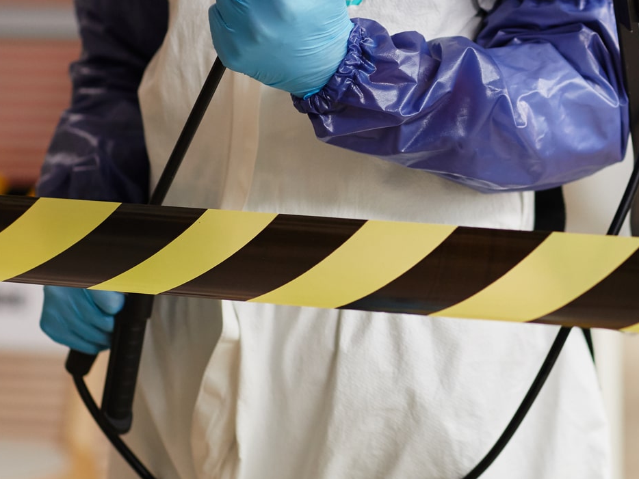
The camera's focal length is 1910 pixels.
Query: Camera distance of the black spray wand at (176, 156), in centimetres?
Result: The camera is 175.9 cm from the black spray wand at (176, 156).
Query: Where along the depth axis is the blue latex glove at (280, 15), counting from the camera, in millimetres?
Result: Maybe 1574 mm.
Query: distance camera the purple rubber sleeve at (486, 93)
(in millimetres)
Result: Roughly 1632 mm from the viewpoint.
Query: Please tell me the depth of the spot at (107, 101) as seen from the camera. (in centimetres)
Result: Roughly 197.0 cm.
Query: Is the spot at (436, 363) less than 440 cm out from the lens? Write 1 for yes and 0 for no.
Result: 1
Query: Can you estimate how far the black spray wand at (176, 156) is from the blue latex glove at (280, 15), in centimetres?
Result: Approximately 25.0 cm.
